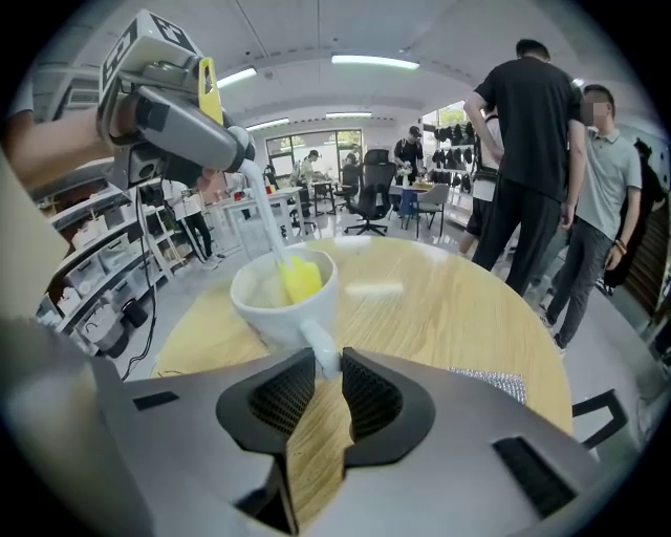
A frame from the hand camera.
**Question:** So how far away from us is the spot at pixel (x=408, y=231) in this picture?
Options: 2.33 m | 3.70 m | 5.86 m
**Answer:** 2.33 m

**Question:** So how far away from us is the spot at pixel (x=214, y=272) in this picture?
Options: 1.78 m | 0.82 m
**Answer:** 1.78 m

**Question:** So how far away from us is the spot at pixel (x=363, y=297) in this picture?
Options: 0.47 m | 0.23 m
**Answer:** 0.23 m

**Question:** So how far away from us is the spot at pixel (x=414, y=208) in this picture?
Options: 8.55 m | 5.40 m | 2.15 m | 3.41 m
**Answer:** 2.15 m

